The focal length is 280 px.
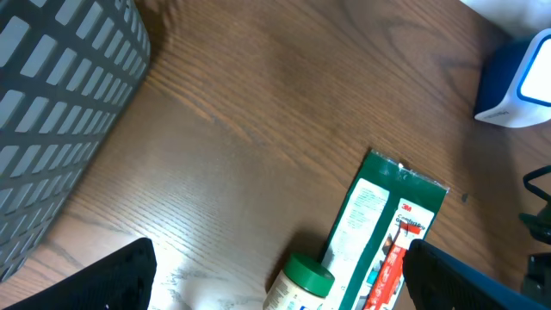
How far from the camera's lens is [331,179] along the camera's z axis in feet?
1.332

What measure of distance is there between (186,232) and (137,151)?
0.125 metres

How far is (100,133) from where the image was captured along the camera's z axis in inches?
12.63

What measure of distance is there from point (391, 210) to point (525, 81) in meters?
0.247

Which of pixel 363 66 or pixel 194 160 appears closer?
pixel 194 160

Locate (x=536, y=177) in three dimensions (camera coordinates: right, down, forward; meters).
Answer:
(0.428, 0.037, 0.456)

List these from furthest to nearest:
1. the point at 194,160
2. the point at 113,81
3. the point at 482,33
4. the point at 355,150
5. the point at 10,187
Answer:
the point at 482,33, the point at 355,150, the point at 194,160, the point at 113,81, the point at 10,187

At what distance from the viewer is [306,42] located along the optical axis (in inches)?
15.71

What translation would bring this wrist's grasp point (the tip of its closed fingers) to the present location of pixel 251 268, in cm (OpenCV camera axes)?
(-3.4, 12.4, 29.5)

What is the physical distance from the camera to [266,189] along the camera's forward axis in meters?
0.392

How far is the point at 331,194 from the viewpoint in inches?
15.99

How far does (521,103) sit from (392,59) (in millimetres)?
182

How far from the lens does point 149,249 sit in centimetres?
9.6

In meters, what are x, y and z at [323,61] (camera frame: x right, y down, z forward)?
(0.066, -0.135, 0.403)

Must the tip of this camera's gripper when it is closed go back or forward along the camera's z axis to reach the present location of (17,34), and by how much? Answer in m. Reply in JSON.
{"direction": "forward", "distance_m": 0.046}

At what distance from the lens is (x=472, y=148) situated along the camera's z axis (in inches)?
17.29

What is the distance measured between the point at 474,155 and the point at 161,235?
48.5cm

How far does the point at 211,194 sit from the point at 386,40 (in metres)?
0.342

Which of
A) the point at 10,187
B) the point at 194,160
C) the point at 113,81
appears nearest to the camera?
the point at 10,187

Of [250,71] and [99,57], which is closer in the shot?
[99,57]

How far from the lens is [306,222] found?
401 millimetres

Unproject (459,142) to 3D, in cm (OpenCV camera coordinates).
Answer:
(28.6, -2.0, 43.6)

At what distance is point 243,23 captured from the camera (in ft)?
1.267

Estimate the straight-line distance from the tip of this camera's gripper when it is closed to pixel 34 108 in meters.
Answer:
0.192

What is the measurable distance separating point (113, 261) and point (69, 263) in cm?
37.6

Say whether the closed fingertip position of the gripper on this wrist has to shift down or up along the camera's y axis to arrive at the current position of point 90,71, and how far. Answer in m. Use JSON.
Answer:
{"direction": "up", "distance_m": 0.101}

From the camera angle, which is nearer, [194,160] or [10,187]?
[10,187]
